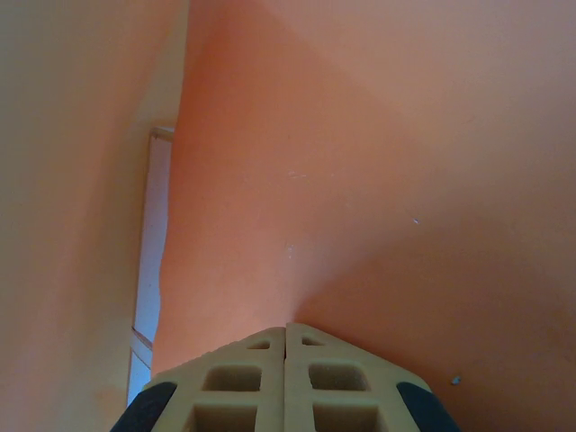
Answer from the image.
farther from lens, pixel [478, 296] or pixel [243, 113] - Pixel [243, 113].
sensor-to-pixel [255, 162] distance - 94 mm.
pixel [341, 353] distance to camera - 75 mm.
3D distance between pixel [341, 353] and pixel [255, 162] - 51 mm.
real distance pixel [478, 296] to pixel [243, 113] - 70 mm.
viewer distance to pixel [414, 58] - 67 mm.
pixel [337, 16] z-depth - 74 mm.
